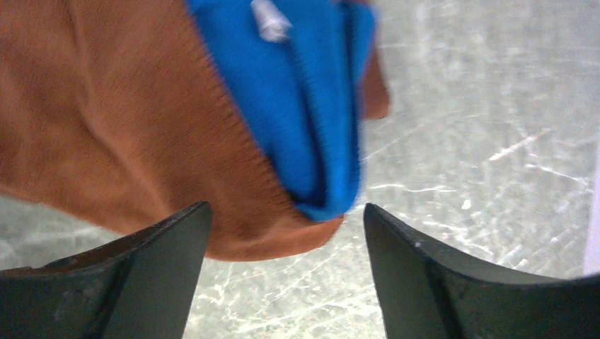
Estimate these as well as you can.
the spot at (x=158, y=316) depth - 9 centimetres
more distant: the spot at (x=371, y=306) or the spot at (x=385, y=37) - the spot at (x=371, y=306)
the spot at (x=371, y=306) to the spot at (x=487, y=95) straight line - 29 centimetres
lens-to-spot at (x=487, y=95) distance - 35 centimetres
